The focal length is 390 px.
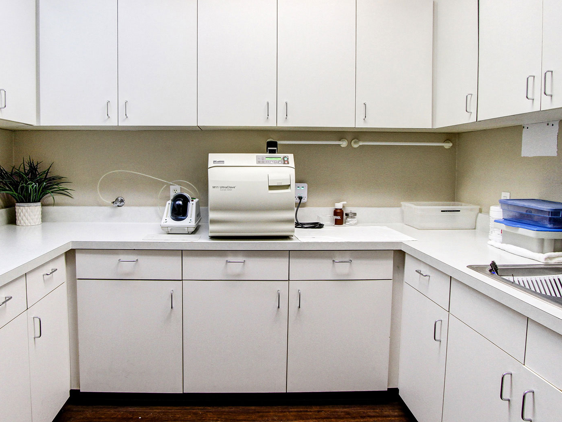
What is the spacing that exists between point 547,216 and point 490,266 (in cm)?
36

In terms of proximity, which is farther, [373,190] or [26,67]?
[373,190]

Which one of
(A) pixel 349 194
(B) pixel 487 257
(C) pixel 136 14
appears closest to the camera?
(B) pixel 487 257

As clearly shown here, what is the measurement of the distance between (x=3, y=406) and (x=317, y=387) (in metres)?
1.40

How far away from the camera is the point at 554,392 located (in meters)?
1.07

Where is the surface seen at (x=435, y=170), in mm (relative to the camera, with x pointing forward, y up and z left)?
(2651, 264, -998)

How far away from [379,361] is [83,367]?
1505mm

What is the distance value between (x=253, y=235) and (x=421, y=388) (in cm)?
103

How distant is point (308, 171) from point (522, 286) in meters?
1.46

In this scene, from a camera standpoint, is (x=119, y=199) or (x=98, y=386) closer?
(x=98, y=386)

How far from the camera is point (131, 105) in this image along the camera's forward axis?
2074 millimetres

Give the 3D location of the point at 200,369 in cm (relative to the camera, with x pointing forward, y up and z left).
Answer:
(198, -81, 41)

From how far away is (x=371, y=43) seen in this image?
218 centimetres

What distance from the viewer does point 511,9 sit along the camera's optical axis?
1.66 m

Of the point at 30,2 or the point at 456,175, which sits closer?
the point at 30,2

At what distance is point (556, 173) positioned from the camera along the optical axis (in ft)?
6.19

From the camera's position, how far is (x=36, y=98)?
2.04m

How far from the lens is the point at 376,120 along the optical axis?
2.23 m

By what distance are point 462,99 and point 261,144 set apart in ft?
3.70

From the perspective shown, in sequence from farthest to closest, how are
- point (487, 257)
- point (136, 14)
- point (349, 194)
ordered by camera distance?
point (349, 194) > point (136, 14) > point (487, 257)

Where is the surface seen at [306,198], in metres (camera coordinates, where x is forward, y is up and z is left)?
(2.54, 0.08, -0.16)

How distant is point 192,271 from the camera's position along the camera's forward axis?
6.32 ft

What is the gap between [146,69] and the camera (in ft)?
6.78
